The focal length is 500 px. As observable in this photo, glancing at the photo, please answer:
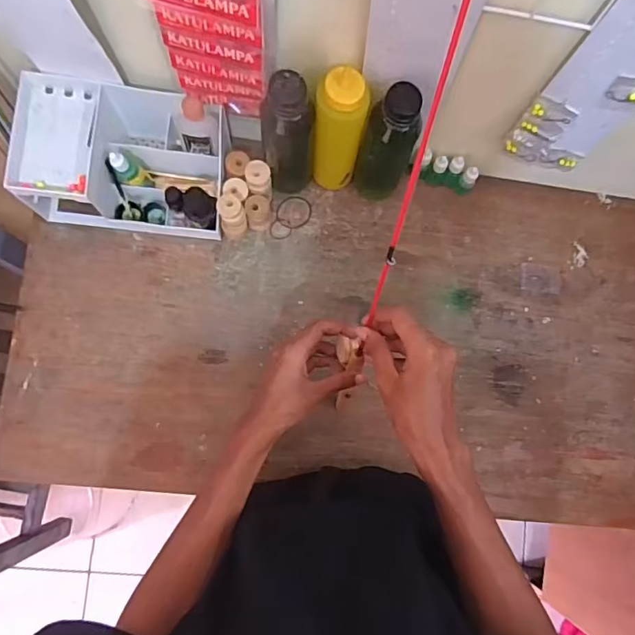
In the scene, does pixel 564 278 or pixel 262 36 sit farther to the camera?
pixel 564 278

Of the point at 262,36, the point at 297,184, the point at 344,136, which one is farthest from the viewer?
the point at 297,184

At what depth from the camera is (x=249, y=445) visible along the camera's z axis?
0.481m

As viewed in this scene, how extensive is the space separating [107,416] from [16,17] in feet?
1.409

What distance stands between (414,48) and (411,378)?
0.329 m

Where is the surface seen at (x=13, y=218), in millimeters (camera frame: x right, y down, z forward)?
(-381, -119, 675)

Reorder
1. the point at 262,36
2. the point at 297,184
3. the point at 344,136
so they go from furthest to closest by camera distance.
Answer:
the point at 297,184 → the point at 344,136 → the point at 262,36

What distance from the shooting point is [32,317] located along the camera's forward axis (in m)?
0.670

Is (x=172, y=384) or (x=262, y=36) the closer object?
(x=262, y=36)

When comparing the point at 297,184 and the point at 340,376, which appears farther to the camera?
the point at 297,184

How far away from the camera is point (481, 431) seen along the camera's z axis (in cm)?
67.0

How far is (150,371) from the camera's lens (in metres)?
0.666

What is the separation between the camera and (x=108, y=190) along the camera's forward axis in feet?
2.175

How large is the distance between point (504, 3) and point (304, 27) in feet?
0.633

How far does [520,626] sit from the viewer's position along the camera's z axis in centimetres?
37.7

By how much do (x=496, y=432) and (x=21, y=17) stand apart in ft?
2.329

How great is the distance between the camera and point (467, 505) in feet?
1.318

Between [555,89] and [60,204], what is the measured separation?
62.6 centimetres

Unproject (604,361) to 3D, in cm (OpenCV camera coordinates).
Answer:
(42.4, 6.7, 70.0)

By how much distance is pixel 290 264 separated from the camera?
706 mm

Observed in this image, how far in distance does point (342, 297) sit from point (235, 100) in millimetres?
272

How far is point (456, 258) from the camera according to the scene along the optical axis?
28.25 inches

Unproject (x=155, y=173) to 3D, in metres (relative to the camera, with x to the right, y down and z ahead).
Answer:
(-0.215, -0.189, 0.715)
